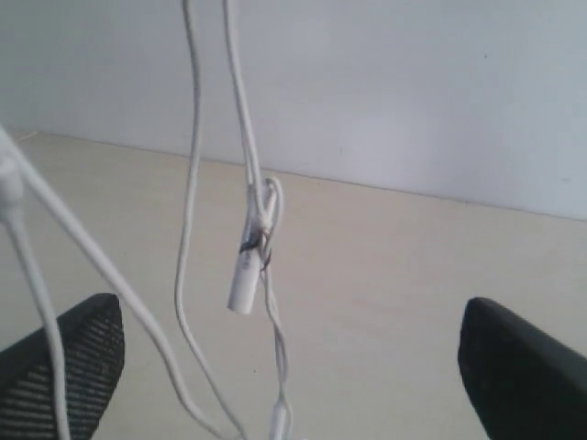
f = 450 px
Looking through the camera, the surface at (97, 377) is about 105 mm away.
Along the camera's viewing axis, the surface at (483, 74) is 461 mm out.
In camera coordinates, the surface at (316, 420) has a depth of 317 mm.
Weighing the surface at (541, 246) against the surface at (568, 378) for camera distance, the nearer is the surface at (568, 378).
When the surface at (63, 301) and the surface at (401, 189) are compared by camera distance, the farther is the surface at (401, 189).
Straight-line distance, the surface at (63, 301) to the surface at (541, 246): 477 mm.
